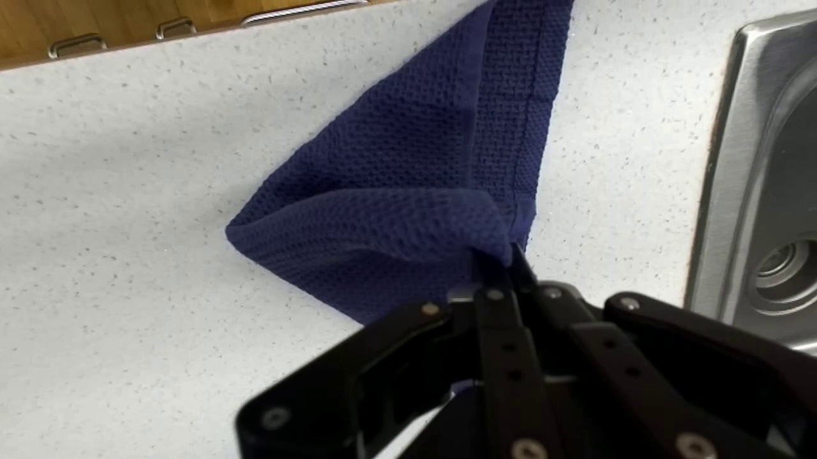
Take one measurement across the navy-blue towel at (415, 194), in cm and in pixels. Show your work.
Real size ~ 20.7 cm
Opposite edges: (304, 290), (560, 72)
Size in pixels = sqrt((560 - 304)**2 + (290 - 72)**2) = 336 px
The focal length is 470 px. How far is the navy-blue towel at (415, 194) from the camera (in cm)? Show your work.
Depth = focal length * real size / size in pixels = 470 * 20.7 / 336 = 29.0 cm
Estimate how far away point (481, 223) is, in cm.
15.7
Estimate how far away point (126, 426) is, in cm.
37.9
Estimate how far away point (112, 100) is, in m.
0.258
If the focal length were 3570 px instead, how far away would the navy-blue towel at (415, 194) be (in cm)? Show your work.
Depth = focal length * real size / size in pixels = 3570 * 20.7 / 336 = 219.9 cm
